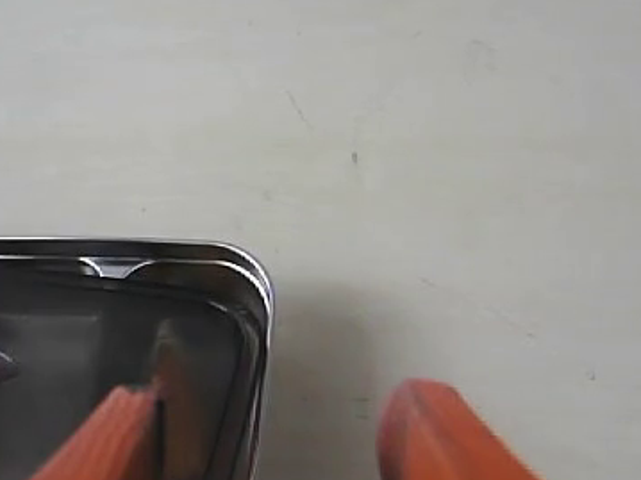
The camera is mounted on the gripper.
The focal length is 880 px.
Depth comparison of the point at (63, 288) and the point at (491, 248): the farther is the point at (491, 248).
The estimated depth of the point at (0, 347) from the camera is 413 mm.
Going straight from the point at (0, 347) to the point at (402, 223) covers 229 mm.
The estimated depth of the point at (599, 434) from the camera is 440 mm.
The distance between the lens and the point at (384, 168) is 532 mm.
